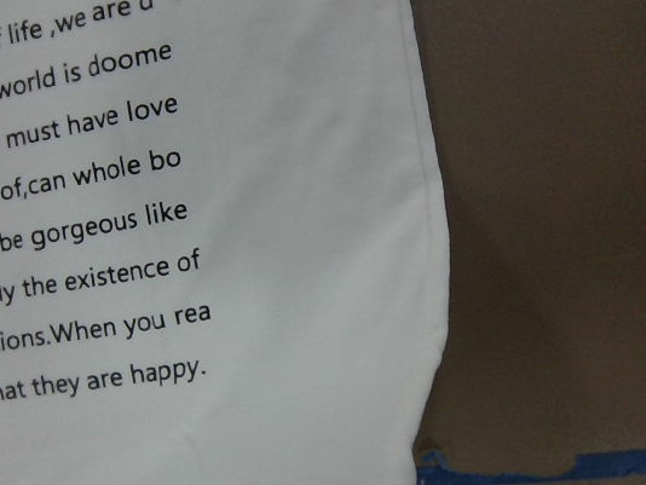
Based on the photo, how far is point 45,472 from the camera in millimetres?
259

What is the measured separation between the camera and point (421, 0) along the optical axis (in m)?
0.223

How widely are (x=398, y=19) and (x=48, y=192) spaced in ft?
0.554

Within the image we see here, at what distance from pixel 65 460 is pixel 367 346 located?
0.149 meters

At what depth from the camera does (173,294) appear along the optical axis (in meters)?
0.243

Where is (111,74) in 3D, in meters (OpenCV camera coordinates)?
(-0.091, -0.073, 0.246)

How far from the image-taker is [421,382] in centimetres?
21.6

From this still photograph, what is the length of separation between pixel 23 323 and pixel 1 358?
2.0 centimetres

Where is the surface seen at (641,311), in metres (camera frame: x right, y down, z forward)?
(0.122, 0.026, 0.209)

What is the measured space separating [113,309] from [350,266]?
0.107 meters

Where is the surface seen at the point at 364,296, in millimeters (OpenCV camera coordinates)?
(17, 22, 227)

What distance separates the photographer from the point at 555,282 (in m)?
0.215

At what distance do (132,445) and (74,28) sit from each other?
0.608 ft

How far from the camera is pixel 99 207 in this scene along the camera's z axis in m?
0.249

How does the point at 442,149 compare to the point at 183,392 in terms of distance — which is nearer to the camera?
the point at 442,149

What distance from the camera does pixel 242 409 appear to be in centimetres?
23.8

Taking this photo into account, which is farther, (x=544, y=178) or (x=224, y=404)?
(x=224, y=404)

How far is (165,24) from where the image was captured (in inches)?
9.49

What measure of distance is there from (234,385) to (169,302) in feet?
0.147

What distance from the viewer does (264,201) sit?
234 mm
